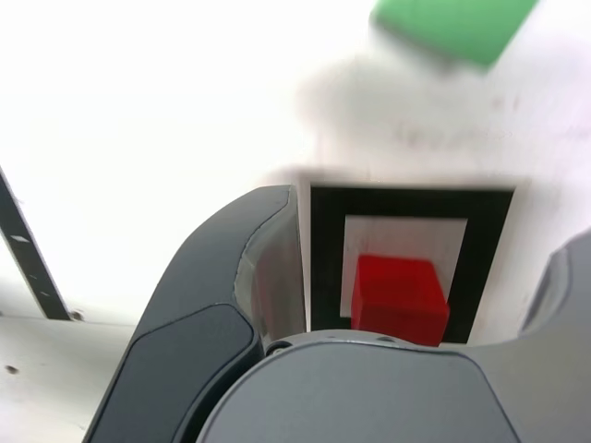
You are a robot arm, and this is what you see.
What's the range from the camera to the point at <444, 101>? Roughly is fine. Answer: It's roughly 155mm from the lens.
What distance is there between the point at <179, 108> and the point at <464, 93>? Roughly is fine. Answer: Straight line: 128mm.
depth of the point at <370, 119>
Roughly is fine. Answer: 162mm from the camera.
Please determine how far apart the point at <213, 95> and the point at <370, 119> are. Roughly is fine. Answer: The distance is about 72mm.
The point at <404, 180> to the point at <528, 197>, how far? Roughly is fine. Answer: Around 60mm.
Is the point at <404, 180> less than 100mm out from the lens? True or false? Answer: False.
